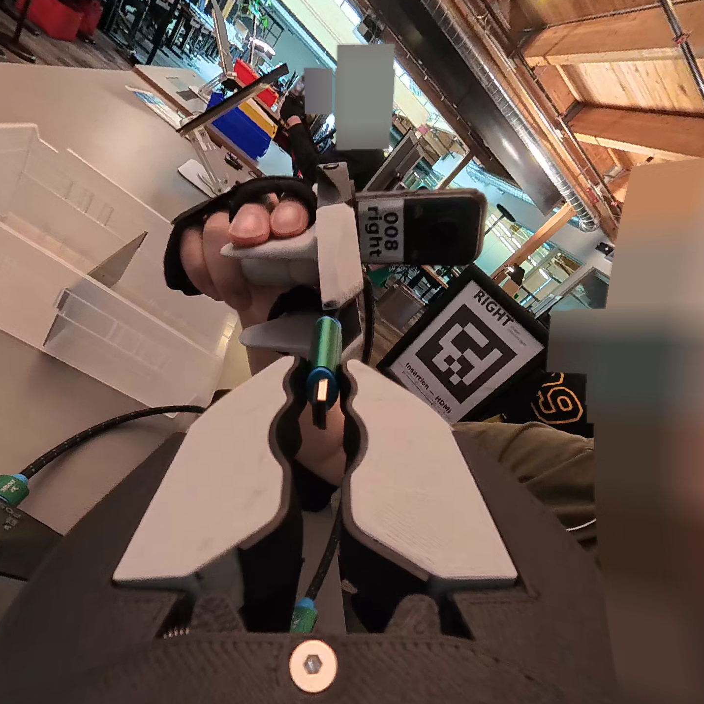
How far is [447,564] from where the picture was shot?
0.064 m

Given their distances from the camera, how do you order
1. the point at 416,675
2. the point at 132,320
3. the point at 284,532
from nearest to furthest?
the point at 416,675, the point at 284,532, the point at 132,320

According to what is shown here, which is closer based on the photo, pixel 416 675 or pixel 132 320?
pixel 416 675

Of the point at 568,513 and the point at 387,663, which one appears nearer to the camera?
the point at 387,663

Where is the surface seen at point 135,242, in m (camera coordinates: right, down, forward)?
(-0.255, -0.126, 0.466)

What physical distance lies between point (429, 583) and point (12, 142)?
0.557 m

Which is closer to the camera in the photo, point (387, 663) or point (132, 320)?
point (387, 663)

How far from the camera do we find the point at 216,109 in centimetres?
94.1

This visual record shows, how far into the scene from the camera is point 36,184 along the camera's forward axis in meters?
0.449

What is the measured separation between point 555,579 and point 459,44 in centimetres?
656.2

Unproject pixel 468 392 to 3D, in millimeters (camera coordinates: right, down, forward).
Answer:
(249, 94, 864)

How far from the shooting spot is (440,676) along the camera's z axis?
46mm

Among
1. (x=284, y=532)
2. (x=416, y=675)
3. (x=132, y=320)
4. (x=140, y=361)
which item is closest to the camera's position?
(x=416, y=675)

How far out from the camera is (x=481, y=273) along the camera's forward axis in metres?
0.845

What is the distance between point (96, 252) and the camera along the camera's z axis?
0.488m

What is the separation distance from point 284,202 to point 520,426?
367 mm

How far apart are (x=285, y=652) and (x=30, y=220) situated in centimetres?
58.7

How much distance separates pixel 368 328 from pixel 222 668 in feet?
1.061

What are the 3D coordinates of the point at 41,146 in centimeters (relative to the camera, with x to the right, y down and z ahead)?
(-34.3, -22.3, 44.0)

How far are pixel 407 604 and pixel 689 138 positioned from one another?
590.0cm

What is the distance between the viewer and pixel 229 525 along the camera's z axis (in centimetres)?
6.8

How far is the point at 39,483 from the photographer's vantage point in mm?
266

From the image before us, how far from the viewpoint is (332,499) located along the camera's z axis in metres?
0.491
